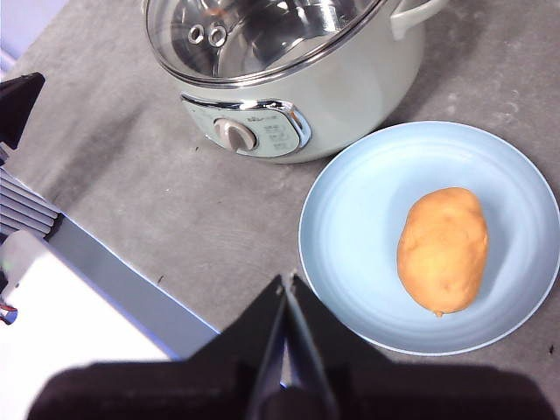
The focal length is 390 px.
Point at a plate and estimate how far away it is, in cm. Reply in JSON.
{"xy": [362, 196], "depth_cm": 37.1}
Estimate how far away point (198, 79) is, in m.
0.32
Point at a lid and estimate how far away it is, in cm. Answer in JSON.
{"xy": [208, 41], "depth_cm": 38.8}
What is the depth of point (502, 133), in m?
0.35
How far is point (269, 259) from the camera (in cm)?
38.3
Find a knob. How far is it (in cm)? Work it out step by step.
Pixel: (236, 137)
Edge pixels: (215, 127), (256, 145)
Size in the image = sqrt((256 - 215)**2 + (145 - 127)**2) = 45 px
Physical size ~ 3.9 cm
Distance = focal length * physical size / size in the image = 390 * 3.9 / 45 = 33.8 cm
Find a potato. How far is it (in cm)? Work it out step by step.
Pixel: (442, 251)
Edge pixels: (429, 309), (456, 187)
Size in the image = sqrt((456 - 429)**2 + (309 - 187)**2) = 125 px
Physical size ~ 9.2 cm
Distance = focal length * physical size / size in the image = 390 * 9.2 / 125 = 28.7 cm
